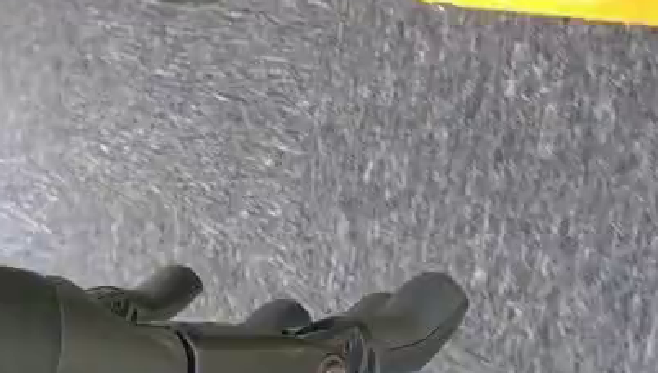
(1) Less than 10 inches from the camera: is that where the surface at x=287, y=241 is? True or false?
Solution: False
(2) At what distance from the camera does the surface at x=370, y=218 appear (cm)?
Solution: About 59.3 centimetres
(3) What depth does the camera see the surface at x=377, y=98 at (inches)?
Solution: About 22.9 inches
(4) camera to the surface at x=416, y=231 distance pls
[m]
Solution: About 0.568 metres
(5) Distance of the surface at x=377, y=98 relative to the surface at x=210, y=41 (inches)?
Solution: About 8.3 inches
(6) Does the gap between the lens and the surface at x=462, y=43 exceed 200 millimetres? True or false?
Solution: True
